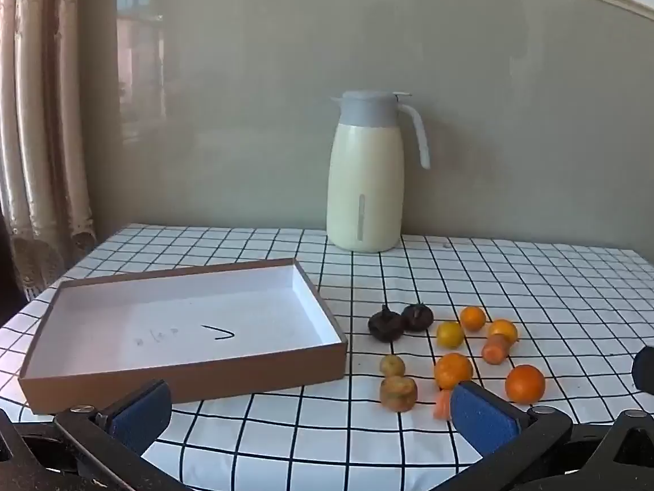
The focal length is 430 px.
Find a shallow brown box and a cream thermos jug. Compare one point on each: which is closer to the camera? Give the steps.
Shallow brown box: at (241, 328), depth ~ 49.8 cm
Cream thermos jug: at (368, 153), depth ~ 64.9 cm
Comparison: 49.8 < 64.9
Closer: shallow brown box
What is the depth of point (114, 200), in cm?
83.5
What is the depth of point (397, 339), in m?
0.490
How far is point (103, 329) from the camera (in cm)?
47.7
